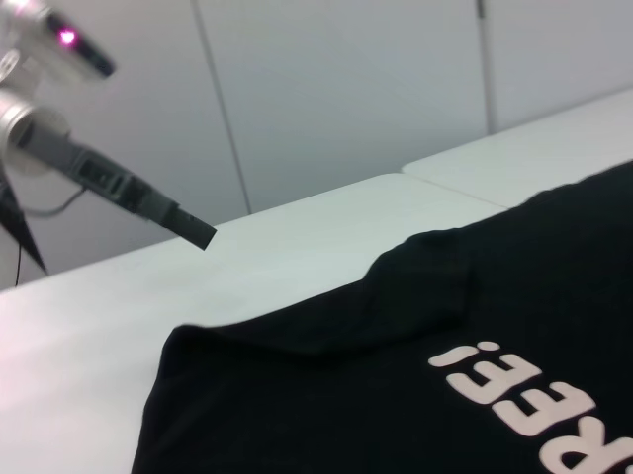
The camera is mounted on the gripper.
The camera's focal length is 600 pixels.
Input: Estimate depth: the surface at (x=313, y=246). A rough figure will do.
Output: 0.65 metres
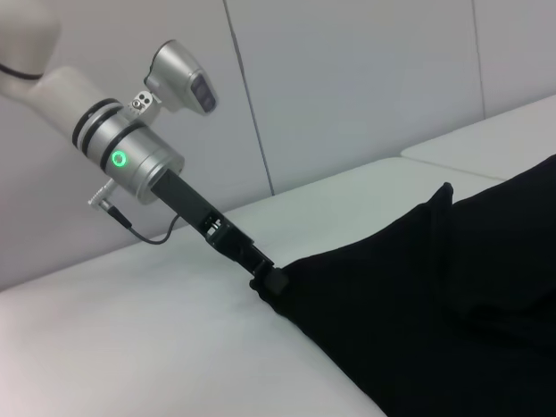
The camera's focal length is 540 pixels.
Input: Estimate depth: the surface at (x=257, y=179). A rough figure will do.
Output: 0.81 metres
